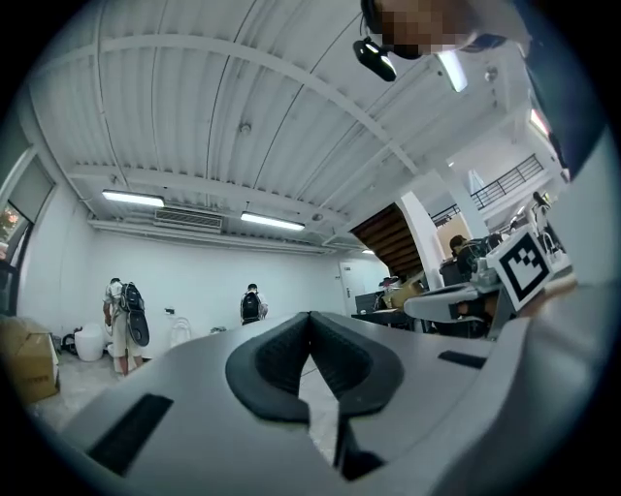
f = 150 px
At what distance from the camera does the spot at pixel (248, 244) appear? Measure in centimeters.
290.3 cm
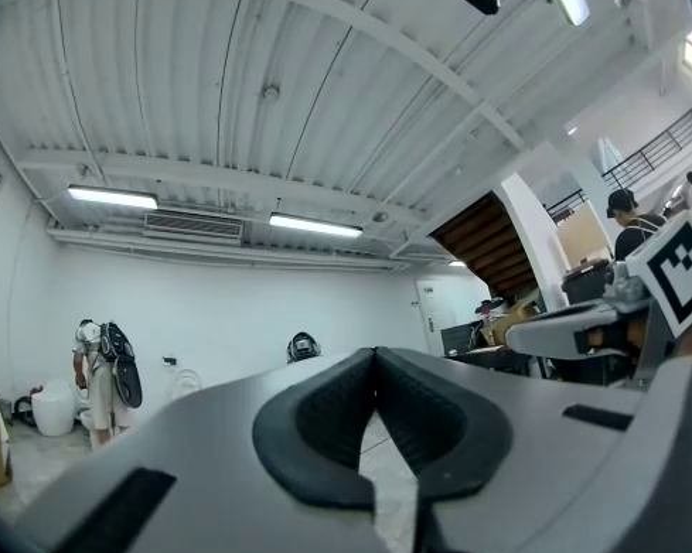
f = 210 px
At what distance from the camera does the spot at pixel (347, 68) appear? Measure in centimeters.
106.4 cm
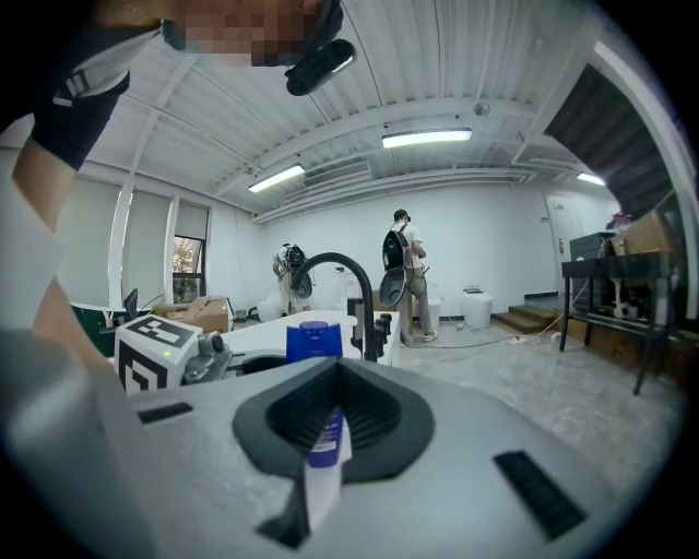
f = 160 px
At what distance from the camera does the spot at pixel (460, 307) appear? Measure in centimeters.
245.4 cm
